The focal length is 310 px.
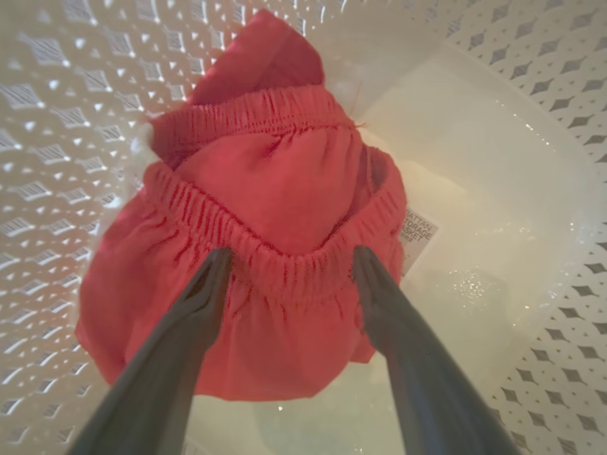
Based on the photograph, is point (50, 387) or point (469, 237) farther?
point (469, 237)

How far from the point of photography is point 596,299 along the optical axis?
0.458ft

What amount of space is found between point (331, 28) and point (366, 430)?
19.9 centimetres

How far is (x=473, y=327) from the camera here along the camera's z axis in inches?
6.44

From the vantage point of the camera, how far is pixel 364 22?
0.395ft

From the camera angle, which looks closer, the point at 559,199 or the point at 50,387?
the point at 50,387

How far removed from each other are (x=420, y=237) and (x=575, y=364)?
0.286 ft

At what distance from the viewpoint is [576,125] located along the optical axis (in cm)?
11.7

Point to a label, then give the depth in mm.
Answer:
(418, 232), 162 mm

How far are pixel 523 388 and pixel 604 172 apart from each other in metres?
0.106

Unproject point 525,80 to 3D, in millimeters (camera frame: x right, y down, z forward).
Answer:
(88, -58, 118)

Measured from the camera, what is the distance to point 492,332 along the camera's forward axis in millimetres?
163

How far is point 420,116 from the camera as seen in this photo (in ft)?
0.516

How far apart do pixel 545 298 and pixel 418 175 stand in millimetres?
92

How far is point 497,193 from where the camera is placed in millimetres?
159

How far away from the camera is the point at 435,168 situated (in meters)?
0.160

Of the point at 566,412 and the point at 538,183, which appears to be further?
the point at 538,183

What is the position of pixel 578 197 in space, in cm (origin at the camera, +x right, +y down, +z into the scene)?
(12.8, -1.4, 14.0)
